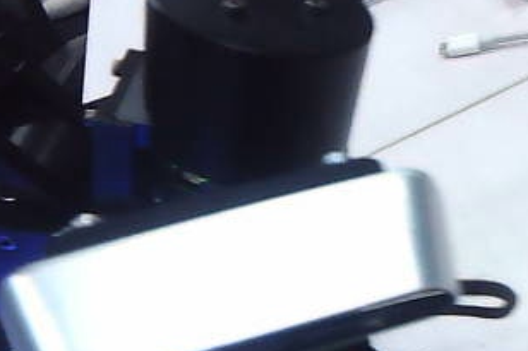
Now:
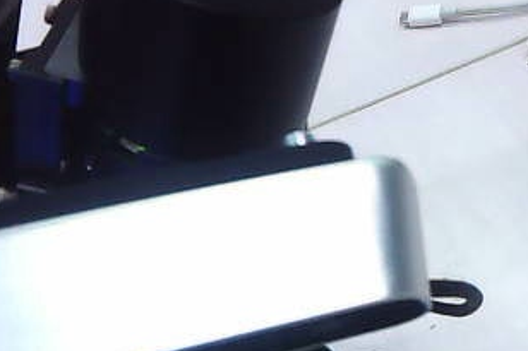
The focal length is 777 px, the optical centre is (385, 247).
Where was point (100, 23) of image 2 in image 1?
[161, 72]
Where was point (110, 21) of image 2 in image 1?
[164, 70]
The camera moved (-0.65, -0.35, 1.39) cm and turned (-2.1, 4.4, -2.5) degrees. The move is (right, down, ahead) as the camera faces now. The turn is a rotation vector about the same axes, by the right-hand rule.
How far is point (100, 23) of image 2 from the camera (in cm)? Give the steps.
Match in image 1: (161, 72)
Lens distortion: small
With the camera's turn undone = (161, 72) rotated by (2.1, -4.4, 2.5) degrees = (101, 26)
Shift in y = 26 - 23 = 3 px, too small to triangulate
Depth by eye ≈ 17.1 cm
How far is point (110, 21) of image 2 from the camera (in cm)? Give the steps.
Match in image 1: (164, 70)
Lens distortion: small
With the camera's turn undone = (164, 70) rotated by (2.1, -4.4, 2.5) degrees = (104, 24)
Shift in x = 104 - 110 = -6 px, too small to triangulate
Depth by eye ≈ 16.9 cm
